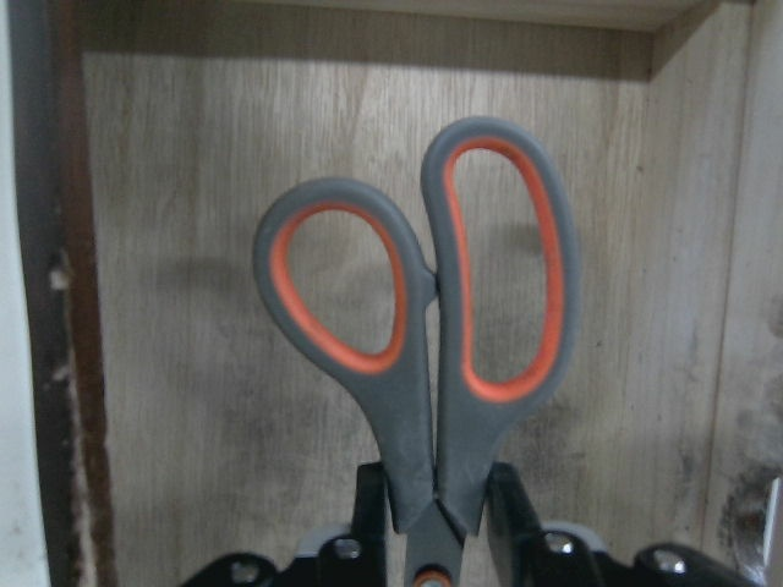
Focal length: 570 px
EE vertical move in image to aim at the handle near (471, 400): Up
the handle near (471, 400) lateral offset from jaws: Right 0.8 cm
